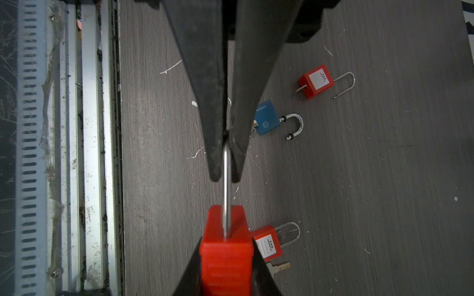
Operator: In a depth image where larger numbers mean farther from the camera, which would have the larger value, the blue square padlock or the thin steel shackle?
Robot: the blue square padlock
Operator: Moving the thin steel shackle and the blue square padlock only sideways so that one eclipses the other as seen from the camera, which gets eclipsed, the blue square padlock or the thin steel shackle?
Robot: the blue square padlock
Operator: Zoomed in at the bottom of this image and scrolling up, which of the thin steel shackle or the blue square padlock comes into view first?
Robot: the thin steel shackle
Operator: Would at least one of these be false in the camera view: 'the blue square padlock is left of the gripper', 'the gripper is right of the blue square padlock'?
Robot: yes
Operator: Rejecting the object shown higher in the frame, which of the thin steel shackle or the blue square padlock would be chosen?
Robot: the thin steel shackle
